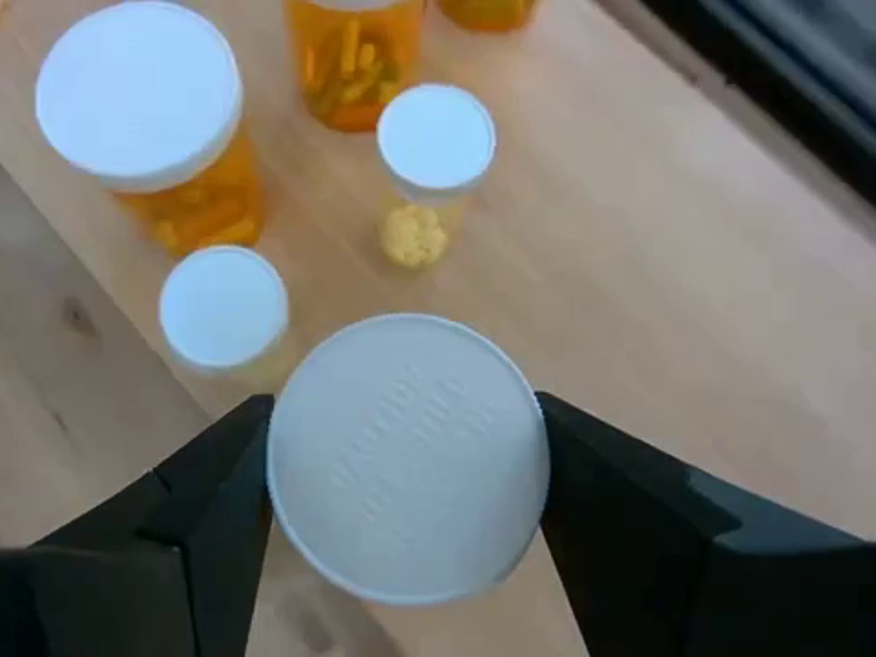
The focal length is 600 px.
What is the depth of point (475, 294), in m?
0.187
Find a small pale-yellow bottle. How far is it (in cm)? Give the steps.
Position in the image: (431, 150)
Opposite edges: (391, 176), (484, 176)
Size in pixels = 484 − 391 = 93 px
True size ≈ 2.0 cm
Distance = focal length × true size ÷ size in pixels = 600 × 2.0 ÷ 93 = 12.9 cm
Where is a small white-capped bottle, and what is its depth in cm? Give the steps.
Position in the image: (219, 309)
Opposite edges: (159, 309), (289, 309)
Size in pixels = 289 − 159 = 130 px
True size ≈ 2.6 cm
Distance = focal length × true size ÷ size in pixels = 600 × 2.6 ÷ 130 = 12.0 cm
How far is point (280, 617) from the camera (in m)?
0.204
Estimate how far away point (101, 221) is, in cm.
19.3
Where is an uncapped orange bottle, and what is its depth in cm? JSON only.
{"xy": [351, 55], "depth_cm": 16.9}
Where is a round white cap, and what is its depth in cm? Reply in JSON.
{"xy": [407, 455], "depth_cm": 9.1}
